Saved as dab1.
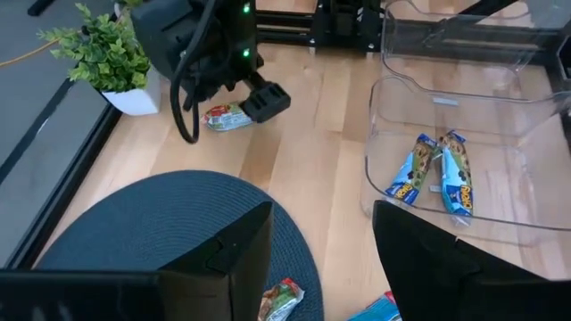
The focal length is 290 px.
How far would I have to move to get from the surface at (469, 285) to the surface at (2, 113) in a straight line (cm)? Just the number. 248.5
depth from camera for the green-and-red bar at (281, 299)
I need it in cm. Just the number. 32.4
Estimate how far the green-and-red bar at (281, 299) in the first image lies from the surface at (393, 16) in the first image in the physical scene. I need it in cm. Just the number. 47.7
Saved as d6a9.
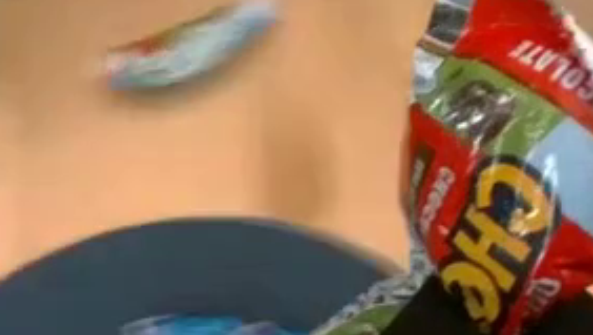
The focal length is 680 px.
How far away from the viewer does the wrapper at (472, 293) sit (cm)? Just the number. 8.3
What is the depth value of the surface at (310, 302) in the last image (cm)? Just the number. 41.4
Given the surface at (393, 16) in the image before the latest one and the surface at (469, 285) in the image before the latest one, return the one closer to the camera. surface at (469, 285) in the image before the latest one
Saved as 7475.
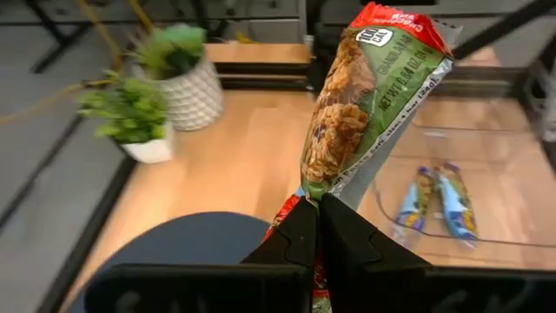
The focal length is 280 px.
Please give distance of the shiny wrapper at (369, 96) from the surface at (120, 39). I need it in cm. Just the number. 306.1
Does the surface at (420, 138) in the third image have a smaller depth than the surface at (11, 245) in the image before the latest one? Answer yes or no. No.
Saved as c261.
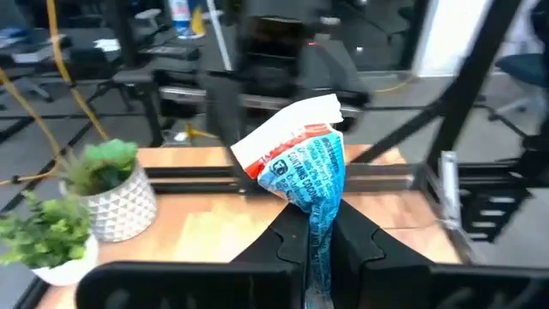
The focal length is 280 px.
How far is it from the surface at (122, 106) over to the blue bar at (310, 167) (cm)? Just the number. 315.4
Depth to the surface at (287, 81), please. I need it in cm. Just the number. 24.0
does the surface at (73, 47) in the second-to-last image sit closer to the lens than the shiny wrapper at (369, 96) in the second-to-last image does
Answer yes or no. No.
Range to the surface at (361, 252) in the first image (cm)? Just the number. 36.7
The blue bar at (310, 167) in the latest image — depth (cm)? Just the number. 8.9
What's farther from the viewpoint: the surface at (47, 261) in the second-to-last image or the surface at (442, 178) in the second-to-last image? surface at (47, 261) in the second-to-last image
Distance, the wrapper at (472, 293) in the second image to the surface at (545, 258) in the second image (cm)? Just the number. 1.1
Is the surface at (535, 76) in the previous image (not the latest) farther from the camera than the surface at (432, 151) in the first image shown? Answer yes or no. Yes.
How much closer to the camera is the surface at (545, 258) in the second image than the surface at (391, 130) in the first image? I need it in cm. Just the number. 37.7
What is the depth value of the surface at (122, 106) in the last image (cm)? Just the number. 277.7
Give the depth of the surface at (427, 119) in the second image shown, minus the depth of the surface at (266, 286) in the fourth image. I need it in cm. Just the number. 5.5
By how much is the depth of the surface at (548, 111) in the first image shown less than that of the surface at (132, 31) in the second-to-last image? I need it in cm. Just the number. 215.9
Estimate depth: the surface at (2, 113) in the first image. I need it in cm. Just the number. 175.3
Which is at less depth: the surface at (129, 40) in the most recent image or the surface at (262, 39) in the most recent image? surface at (262, 39) in the most recent image
